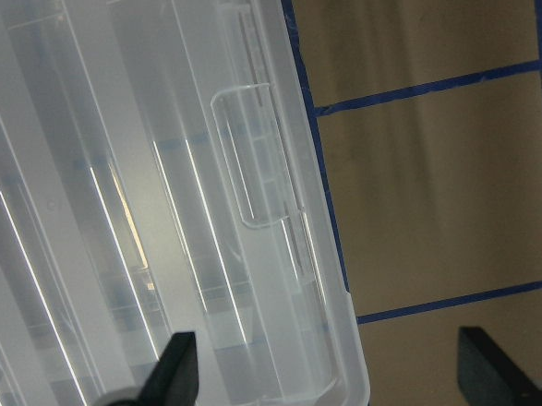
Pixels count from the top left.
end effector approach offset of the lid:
19.4 centimeters
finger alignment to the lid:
Left: 12.1 centimeters, then up: 2.1 centimeters
